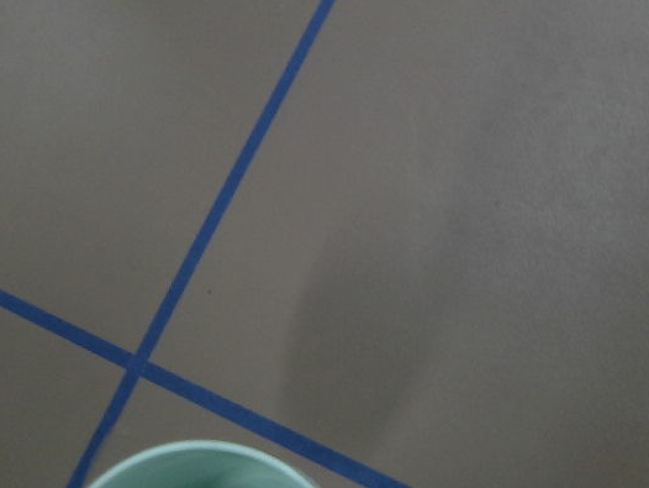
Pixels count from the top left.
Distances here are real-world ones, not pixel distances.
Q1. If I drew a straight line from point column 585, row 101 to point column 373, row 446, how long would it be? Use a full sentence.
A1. From point column 585, row 101 to point column 373, row 446 it is 23 cm.

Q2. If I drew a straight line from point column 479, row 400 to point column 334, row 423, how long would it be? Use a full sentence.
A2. From point column 479, row 400 to point column 334, row 423 it is 8 cm.

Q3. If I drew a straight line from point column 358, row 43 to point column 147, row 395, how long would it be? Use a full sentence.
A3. From point column 358, row 43 to point column 147, row 395 it is 26 cm.

